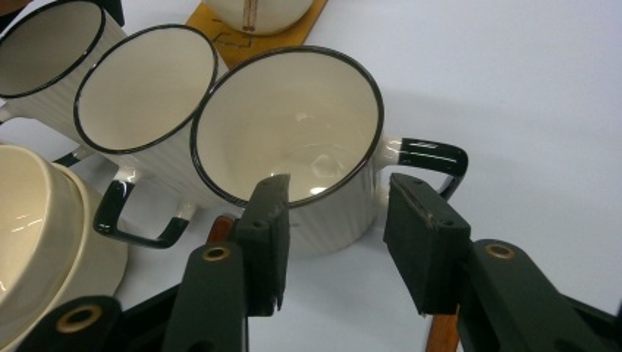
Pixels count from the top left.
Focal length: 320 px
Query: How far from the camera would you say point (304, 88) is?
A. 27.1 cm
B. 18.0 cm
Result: B
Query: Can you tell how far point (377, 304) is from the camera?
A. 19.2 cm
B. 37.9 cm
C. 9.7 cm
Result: A
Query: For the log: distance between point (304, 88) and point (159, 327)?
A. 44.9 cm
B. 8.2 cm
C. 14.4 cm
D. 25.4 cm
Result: C
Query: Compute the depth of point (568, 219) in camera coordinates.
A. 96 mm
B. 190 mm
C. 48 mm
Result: B
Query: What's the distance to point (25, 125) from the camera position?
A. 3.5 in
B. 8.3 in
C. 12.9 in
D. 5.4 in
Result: C
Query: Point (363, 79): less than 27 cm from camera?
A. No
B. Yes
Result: B
